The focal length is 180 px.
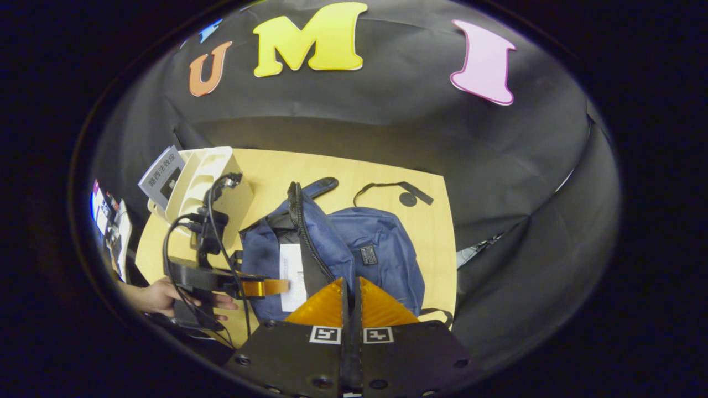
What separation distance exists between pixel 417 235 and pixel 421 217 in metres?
0.070

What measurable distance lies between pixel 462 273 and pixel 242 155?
4.630 ft

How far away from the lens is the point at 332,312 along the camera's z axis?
92 mm

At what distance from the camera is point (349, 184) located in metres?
0.561

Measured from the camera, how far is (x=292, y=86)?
37.8 centimetres

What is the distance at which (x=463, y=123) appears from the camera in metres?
0.354

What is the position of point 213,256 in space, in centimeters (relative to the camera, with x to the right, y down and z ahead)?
(-40.3, 13.6, 40.9)

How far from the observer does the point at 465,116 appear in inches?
13.13

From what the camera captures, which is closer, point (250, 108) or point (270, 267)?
point (270, 267)

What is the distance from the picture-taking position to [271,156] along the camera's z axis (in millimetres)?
648

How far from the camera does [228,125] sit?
55.4 cm

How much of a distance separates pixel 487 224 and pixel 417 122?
1.947ft

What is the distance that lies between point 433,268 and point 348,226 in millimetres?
248

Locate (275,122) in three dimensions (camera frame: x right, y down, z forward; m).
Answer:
(-0.260, -0.368, 0.520)

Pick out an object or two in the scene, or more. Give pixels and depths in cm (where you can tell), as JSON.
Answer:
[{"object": "black strap", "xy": [419, 192], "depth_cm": 54.7}, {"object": "cream bookshelf", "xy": [238, 200], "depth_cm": 44.2}, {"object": "table", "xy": [437, 243], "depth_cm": 45.1}, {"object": "grey book", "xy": [162, 176]}, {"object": "bag", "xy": [381, 260], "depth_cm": 36.6}, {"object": "white book", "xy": [290, 271], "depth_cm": 36.7}]

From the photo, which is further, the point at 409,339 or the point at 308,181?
the point at 308,181

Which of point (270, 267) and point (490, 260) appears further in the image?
point (490, 260)

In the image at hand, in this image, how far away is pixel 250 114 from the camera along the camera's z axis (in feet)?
1.623
